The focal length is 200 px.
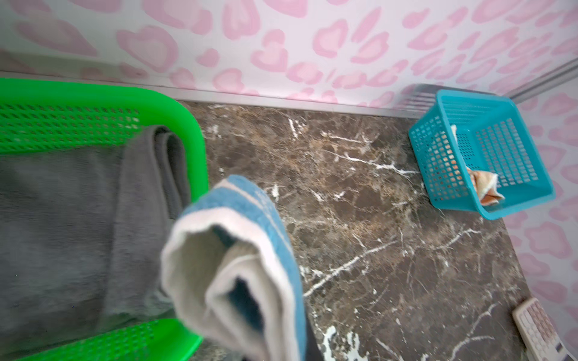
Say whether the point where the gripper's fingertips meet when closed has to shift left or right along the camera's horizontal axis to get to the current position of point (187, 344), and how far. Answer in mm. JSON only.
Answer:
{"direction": "left", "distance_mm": 83}

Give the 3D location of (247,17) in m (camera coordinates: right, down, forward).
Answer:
(-0.044, -0.202, 0.270)

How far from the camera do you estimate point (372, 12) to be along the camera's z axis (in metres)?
0.292

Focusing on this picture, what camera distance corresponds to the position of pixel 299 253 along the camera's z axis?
1.118ft

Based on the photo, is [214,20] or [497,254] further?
[497,254]

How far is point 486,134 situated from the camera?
59.5cm

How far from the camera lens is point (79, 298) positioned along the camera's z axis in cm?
20.9

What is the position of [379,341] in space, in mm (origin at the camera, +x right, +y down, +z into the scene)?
(171, 262, 351)

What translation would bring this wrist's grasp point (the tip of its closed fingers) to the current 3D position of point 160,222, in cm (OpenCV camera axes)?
(-12.6, -0.9, 11.9)

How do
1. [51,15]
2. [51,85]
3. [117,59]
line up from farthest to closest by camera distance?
[117,59] → [51,15] → [51,85]

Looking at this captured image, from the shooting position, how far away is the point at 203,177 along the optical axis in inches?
8.74

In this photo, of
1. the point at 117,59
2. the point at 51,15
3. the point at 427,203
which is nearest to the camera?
the point at 51,15

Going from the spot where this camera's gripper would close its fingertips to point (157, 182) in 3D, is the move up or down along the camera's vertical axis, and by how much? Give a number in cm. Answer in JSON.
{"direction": "up", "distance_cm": 4.9}

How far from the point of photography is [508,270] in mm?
526

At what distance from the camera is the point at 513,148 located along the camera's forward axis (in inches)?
21.74

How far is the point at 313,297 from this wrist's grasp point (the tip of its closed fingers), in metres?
0.274

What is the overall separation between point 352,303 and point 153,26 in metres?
0.489

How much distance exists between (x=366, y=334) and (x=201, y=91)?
49.0 cm

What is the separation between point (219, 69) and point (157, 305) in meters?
0.323

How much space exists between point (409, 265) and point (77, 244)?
531 millimetres

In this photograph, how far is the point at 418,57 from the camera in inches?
15.38

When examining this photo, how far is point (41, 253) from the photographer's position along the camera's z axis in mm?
203

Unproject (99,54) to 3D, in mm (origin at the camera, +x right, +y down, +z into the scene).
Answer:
(-253, -164, 281)

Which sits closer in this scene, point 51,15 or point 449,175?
point 51,15

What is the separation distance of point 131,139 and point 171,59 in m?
0.146

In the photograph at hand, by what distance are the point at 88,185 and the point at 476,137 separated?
909 mm

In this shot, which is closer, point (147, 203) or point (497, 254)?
point (147, 203)
